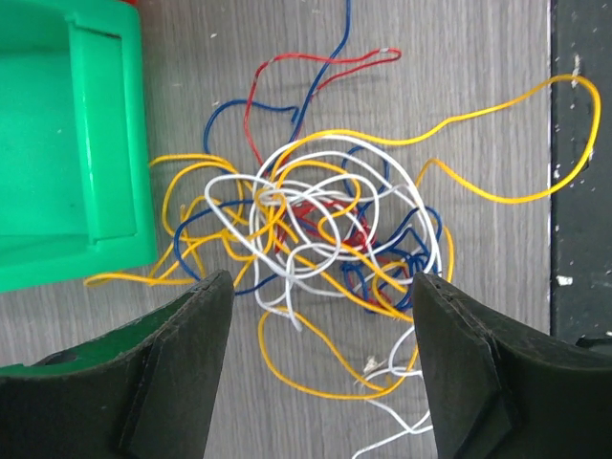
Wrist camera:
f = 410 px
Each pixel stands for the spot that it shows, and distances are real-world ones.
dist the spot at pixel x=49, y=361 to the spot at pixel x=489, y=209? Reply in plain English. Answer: About 7.9 inches apart.
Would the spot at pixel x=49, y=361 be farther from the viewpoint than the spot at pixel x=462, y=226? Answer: No.
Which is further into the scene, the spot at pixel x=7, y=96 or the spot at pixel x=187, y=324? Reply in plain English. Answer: The spot at pixel x=7, y=96 is further away.
